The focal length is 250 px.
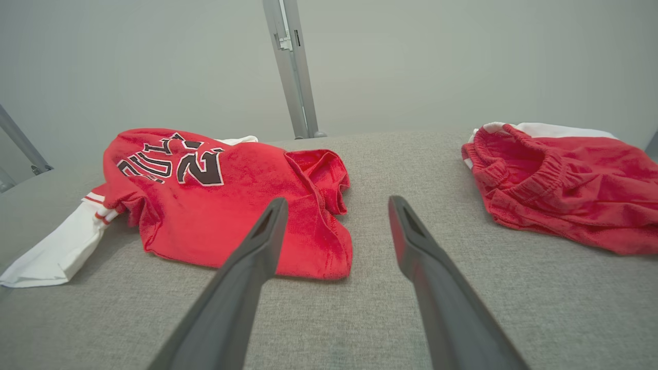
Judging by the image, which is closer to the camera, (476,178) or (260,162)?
(476,178)

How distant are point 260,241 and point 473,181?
0.253 metres

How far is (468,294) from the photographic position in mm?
66

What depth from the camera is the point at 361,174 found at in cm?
29.8

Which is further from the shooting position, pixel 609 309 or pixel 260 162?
pixel 260 162

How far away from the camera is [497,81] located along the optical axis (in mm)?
622

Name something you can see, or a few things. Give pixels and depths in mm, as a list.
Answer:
- garment [232, 205]: 270 mm

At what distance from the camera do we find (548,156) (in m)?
0.187

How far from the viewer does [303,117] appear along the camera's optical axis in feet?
2.365

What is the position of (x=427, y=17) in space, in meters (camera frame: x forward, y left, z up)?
(0.562, -0.223, 0.379)

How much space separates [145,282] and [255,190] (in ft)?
0.401

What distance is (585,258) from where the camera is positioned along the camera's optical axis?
7.15 inches

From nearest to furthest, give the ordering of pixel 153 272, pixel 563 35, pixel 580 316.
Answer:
pixel 580 316, pixel 153 272, pixel 563 35

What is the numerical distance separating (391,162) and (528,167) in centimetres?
13.7

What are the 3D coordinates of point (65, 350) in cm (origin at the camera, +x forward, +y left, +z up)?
(17.6, 19.5, -12.2)

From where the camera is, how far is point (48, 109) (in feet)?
2.473

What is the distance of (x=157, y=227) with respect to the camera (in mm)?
246

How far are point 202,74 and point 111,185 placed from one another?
0.525 metres
